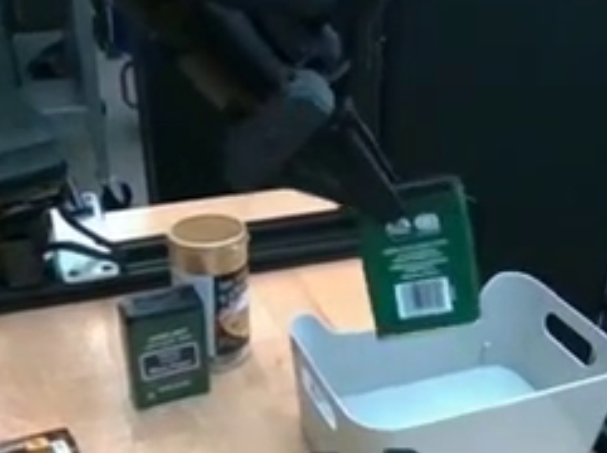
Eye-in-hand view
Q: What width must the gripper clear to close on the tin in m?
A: around 0.059 m
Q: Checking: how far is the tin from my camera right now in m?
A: around 0.444 m
